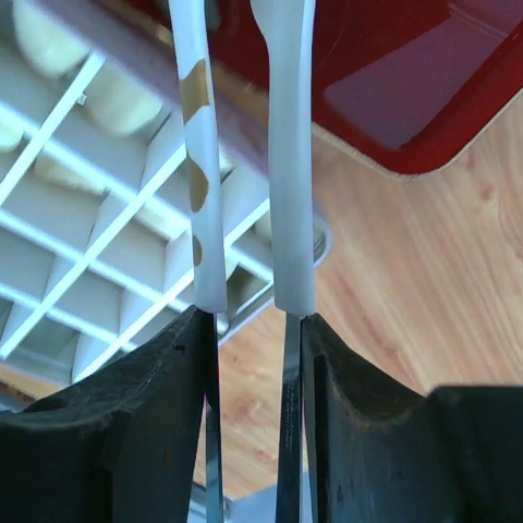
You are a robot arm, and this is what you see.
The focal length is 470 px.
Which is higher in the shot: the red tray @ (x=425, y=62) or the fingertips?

In the shot, the red tray @ (x=425, y=62) appears higher than the fingertips.

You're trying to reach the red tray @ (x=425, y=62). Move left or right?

Right, no doubt.

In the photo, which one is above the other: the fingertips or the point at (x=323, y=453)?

In the photo, the fingertips are above the point at (x=323, y=453).

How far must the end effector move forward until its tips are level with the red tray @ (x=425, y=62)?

Looks like 14.7 centimetres.

